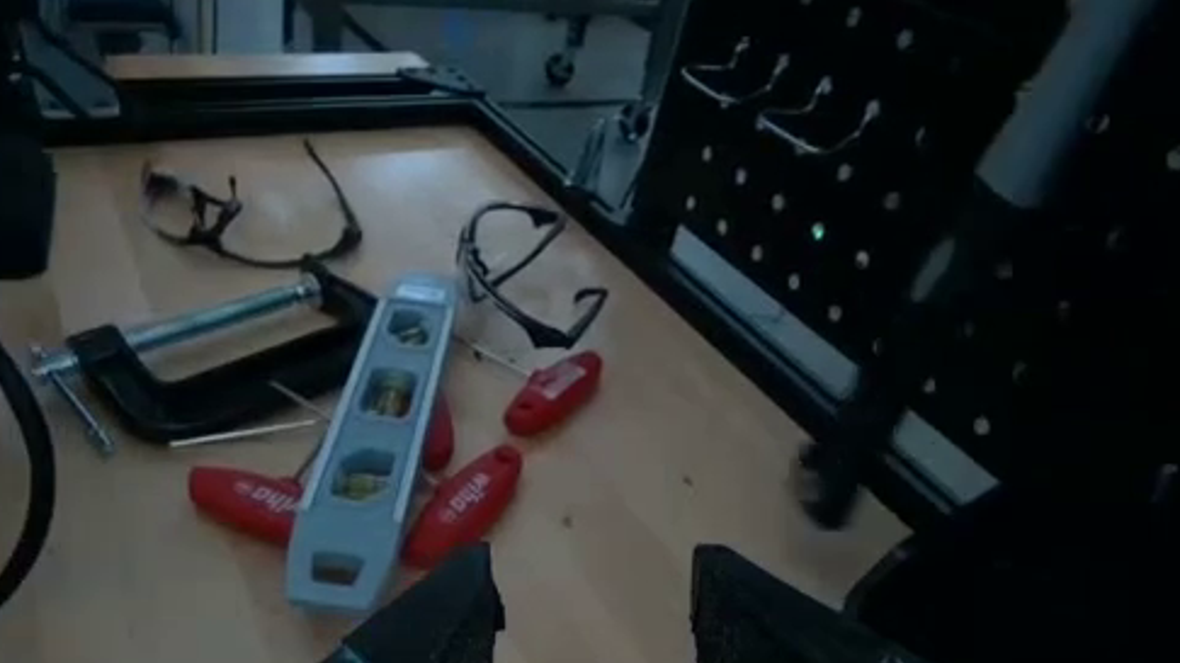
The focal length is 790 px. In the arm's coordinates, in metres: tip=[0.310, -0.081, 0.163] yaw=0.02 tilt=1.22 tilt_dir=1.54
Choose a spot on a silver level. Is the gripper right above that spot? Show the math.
Silver level: pixel (367, 448)
Going straight down, the gripper lands: below the picture
Offset right in the picture ≈ -0.054 m
Offset up in the picture ≈ 0.178 m
Picture right, in the arm's axes = (cos(yaw), sin(yaw)) = (cos(0.02), sin(0.02)) = (1.000, 0.020)
Picture up, in the arm's axes = (-sin(yaw), cos(yaw)) = (-0.020, 1.000)
Move = offset right × picture right + offset up × picture up = -0.054 × (1.000, 0.020) + 0.178 × (-0.020, 1.000) = (-0.058, 0.177) m
New position = tip + move = (0.310, -0.081) + (-0.058, 0.177) = (0.252, 0.096) m
Length of the move = √((-0.058)² + 0.177²) = 0.186 m
Lined up (within 0.02 m)? 0.186 ≥ 0.02, so no
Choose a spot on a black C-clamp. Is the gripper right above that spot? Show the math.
Black C-clamp: pixel (195, 363)
Going straight down, the gripper lands: below the picture
Offset right in the picture ≈ -0.153 m
Offset up in the picture ≈ 0.257 m
Picture right, in the arm's axes = (cos(yaw), sin(yaw)) = (cos(0.02), sin(0.02)) = (1.000, 0.020)
Picture up, in the arm's axes = (-sin(yaw), cos(yaw)) = (-0.020, 1.000)
Move = offset right × picture right + offset up × picture up = -0.153 × (1.000, 0.020) + 0.257 × (-0.020, 1.000) = (-0.158, 0.254) m
New position = tip + move = (0.310, -0.081) + (-0.158, 0.254) = (0.152, 0.173) m
Length of the move = √((-0.158)² + 0.254²) = 0.299 m
Lined up (within 0.02 m)? 0.299 ≥ 0.02, so no
